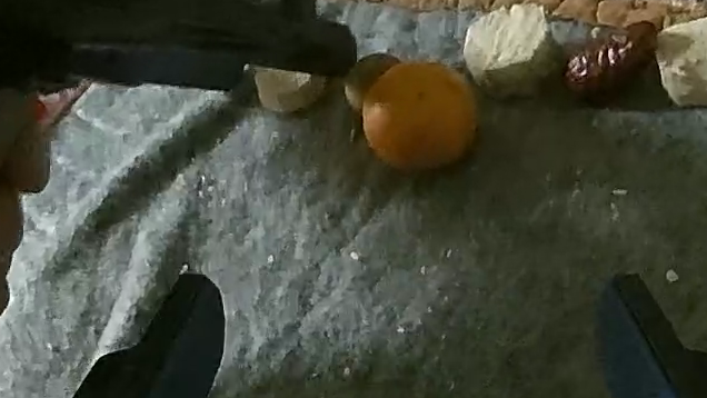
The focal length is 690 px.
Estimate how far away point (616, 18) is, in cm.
21.3
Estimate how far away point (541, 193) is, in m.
0.184
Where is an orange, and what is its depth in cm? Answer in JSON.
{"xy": [420, 112], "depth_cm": 18.9}
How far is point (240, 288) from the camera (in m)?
0.195
